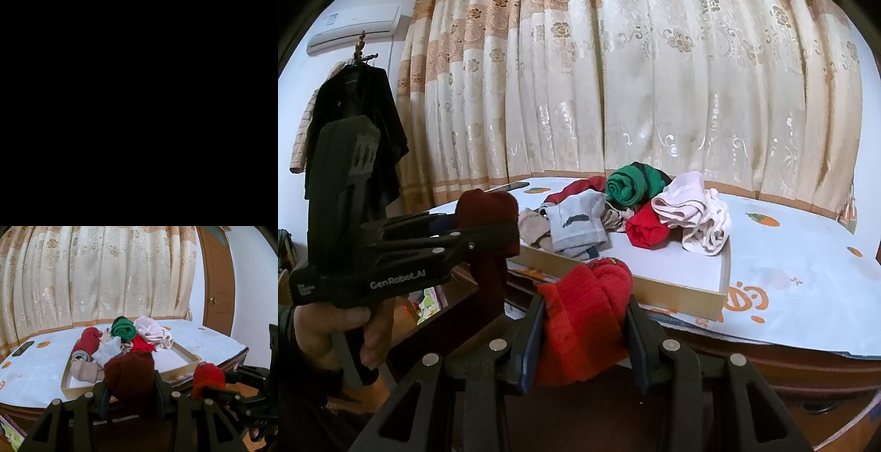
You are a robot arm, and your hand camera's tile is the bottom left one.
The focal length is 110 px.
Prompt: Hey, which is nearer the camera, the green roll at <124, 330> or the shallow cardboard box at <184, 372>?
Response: the shallow cardboard box

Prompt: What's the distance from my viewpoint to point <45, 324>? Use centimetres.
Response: about 52.2 centimetres

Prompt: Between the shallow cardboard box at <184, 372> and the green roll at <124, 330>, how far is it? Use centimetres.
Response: about 17.3 centimetres

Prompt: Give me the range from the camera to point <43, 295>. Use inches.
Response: about 17.4 inches

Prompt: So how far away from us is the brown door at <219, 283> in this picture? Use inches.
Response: about 38.6 inches

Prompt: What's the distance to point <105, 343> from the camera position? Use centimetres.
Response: about 23.5 centimetres

